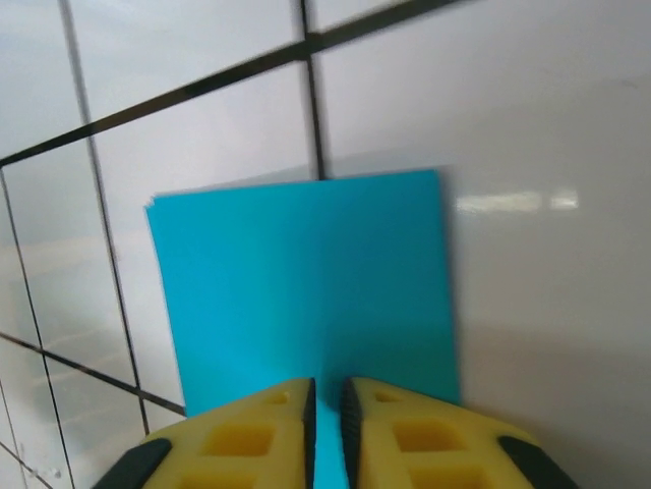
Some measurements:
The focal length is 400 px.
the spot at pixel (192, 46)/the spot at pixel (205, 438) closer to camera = The spot at pixel (205, 438)
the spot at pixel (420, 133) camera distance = 7.2 centimetres
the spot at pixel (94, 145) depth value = 14.0 centimetres
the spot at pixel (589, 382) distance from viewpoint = 6.3 centimetres
